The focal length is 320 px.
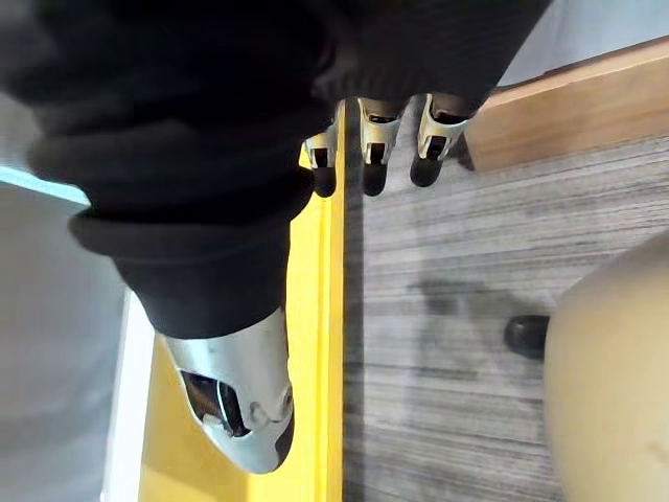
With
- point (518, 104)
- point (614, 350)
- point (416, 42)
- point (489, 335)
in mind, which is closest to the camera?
point (416, 42)

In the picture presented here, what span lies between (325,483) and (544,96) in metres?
0.599

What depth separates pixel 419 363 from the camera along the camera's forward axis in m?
0.589

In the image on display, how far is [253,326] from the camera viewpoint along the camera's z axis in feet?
0.210

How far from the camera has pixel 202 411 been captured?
0.220 feet

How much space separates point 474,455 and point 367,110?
0.589 m

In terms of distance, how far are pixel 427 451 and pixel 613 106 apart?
1.938 ft

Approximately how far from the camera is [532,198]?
53.1 centimetres

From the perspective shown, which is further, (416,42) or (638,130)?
(638,130)

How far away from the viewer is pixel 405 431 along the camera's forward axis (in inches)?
22.98

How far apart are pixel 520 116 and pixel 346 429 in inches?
23.87

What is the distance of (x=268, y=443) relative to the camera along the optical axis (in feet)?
0.253

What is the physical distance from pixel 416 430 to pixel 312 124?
2.060ft

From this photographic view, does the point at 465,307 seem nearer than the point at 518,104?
No

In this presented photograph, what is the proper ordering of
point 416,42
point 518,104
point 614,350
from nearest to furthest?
1. point 416,42
2. point 614,350
3. point 518,104

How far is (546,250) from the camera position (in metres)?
0.509

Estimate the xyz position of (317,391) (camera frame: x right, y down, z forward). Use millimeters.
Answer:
(-15, 201, 507)

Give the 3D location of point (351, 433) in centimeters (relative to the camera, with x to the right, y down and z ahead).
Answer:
(4.8, 33.0, 62.9)

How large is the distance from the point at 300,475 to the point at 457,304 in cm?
37.1

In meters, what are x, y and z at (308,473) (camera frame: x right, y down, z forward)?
(-0.026, 0.297, 0.458)

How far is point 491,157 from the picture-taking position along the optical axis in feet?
1.770

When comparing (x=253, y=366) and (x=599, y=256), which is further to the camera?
(x=599, y=256)

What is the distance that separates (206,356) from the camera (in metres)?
0.061
